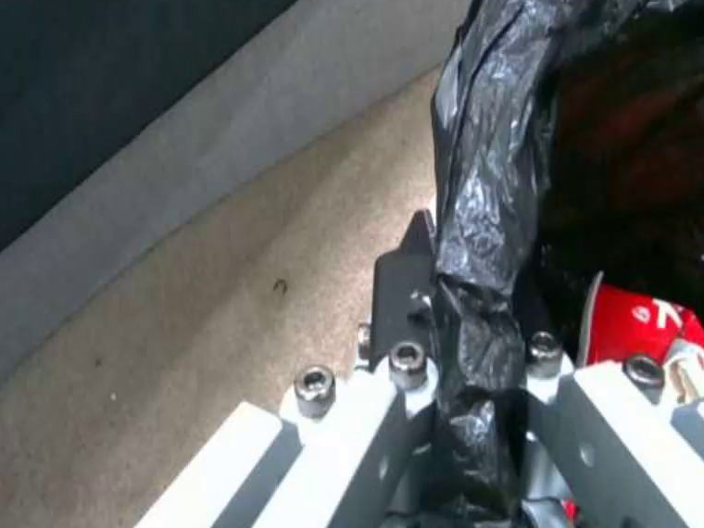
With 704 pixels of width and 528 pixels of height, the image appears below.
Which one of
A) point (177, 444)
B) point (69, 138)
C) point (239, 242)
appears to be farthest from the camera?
point (239, 242)

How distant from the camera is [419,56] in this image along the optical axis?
0.585m

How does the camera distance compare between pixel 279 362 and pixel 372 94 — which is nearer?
pixel 279 362

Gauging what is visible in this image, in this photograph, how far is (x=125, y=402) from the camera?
477 mm

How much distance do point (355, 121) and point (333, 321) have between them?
0.219 meters

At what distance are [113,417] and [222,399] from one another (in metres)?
0.114

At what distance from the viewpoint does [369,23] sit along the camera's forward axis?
50.5cm

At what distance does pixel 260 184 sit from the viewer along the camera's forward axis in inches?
22.72

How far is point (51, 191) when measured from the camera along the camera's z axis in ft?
1.256

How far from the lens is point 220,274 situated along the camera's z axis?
1.732 ft

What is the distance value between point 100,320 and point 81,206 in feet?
0.405

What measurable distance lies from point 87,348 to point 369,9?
417mm

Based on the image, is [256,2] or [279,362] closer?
[256,2]

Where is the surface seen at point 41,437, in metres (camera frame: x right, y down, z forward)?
(-0.312, 0.131, 0.475)

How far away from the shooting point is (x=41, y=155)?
0.354 metres

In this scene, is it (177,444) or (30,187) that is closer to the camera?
(30,187)

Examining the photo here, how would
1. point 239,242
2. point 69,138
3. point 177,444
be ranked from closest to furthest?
point 69,138
point 177,444
point 239,242

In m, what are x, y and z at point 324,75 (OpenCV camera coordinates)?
(-0.031, -0.162, 0.512)

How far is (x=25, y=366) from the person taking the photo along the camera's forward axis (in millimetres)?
515

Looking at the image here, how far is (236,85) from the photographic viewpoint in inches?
17.81

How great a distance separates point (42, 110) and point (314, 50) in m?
0.252

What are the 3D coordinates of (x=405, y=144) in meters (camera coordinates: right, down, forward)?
(0.069, -0.117, 0.576)

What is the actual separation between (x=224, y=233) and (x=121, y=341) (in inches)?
5.55
